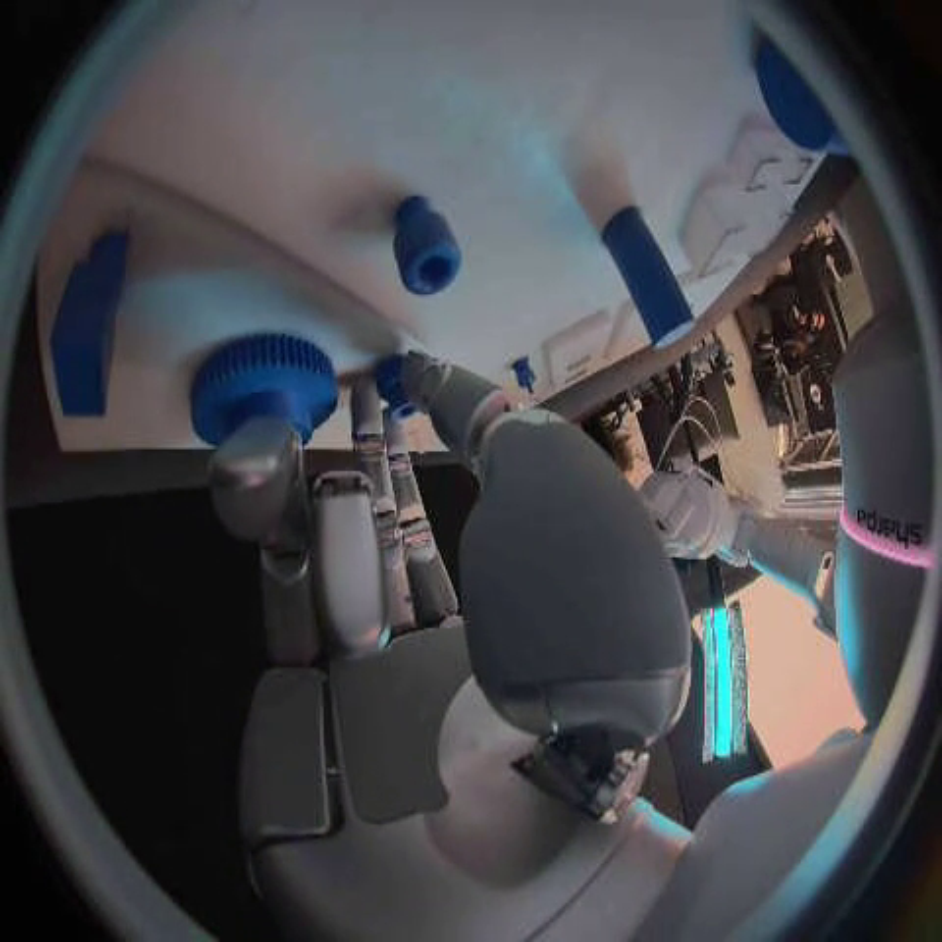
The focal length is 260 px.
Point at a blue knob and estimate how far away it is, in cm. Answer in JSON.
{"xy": [424, 244], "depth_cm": 4.9}
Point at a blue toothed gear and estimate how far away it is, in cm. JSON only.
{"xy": [265, 385], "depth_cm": 7.7}
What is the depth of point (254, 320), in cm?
6.4
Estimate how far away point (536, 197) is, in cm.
6.3
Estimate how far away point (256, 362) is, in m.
0.070
